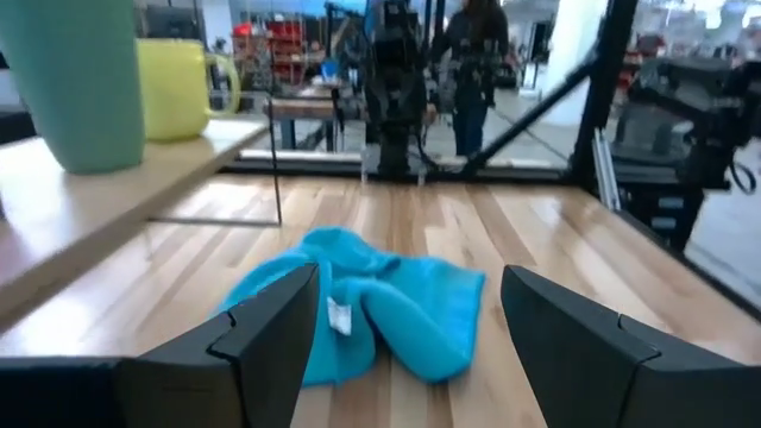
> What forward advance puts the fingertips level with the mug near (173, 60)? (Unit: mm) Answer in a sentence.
In the gripper's forward direction, the gap from the tips to the mug near (173, 60) measures 284 millimetres.
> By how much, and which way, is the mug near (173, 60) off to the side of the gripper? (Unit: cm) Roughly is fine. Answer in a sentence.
The arm's lateral step to align the jaws with the mug near (173, 60) is 21 centimetres left.
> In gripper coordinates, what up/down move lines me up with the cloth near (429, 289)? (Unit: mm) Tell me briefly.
The gripper should go 153 millimetres down.
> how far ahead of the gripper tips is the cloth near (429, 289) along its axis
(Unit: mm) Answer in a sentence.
Depth-wise, along the approach, the cloth near (429, 289) lies in front of the fingers by 256 millimetres.
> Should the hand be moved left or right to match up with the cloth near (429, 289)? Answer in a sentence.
In the photo, the cloth near (429, 289) is found to the right of the gripper.
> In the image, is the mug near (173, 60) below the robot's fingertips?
No.
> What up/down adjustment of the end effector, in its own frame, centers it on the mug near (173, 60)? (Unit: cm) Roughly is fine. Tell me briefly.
Move the gripper 7 centimetres up.
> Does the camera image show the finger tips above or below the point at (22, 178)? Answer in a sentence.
In the camera image, the finger tips are below the point at (22, 178).
